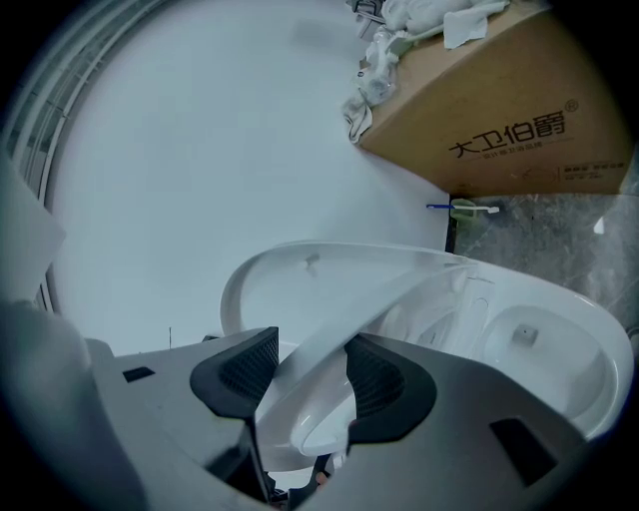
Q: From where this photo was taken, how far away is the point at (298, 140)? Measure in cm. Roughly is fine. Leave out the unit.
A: 40
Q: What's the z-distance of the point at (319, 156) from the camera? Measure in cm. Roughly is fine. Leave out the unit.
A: 42
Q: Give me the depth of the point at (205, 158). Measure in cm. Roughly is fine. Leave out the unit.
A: 34
